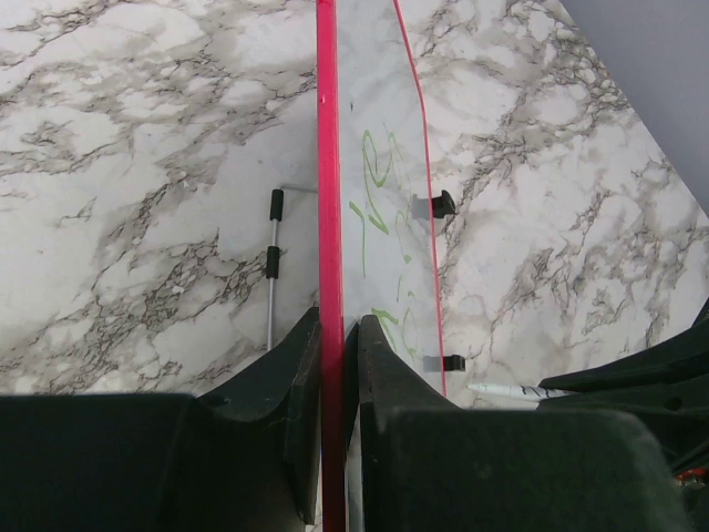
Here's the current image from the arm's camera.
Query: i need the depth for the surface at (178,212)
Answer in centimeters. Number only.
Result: 34.2
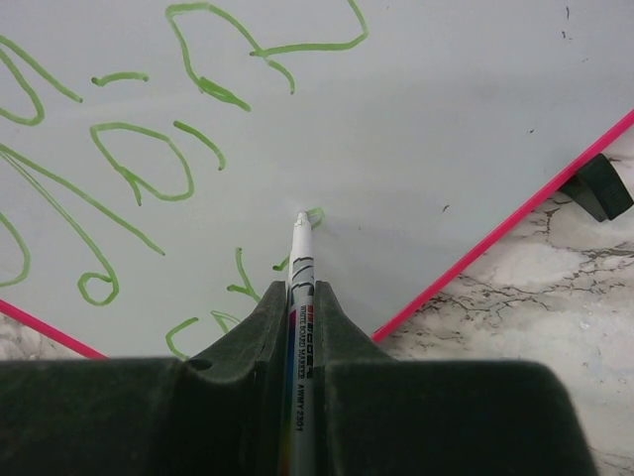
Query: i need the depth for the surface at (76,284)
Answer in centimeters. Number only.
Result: 18.5
